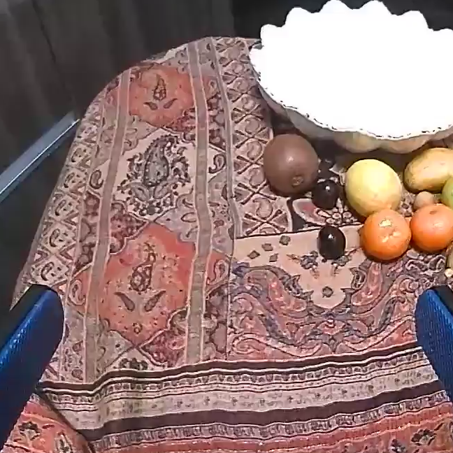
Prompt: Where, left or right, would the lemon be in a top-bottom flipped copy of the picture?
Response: right

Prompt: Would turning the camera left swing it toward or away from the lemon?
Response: away from

